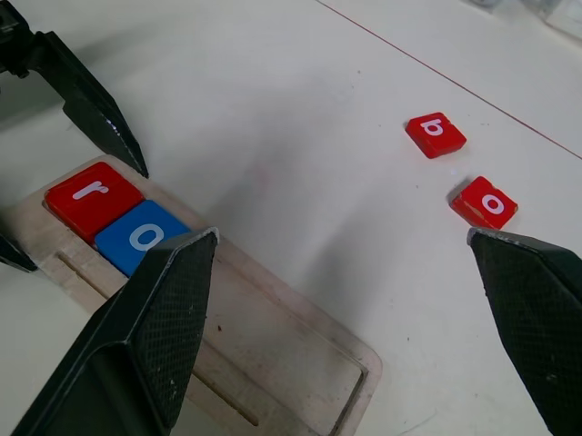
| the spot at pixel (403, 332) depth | 6 inches. |
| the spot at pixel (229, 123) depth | 8 inches. |
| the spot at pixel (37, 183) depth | 6 inches. |
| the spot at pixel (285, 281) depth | 7 inches. |
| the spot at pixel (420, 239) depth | 8 inches. |
